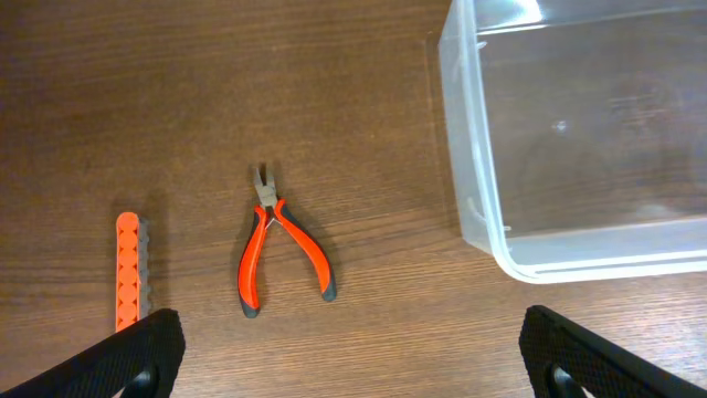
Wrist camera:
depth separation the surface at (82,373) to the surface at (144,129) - 218mm
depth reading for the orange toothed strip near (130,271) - 253mm
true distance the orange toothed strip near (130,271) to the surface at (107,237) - 46mm
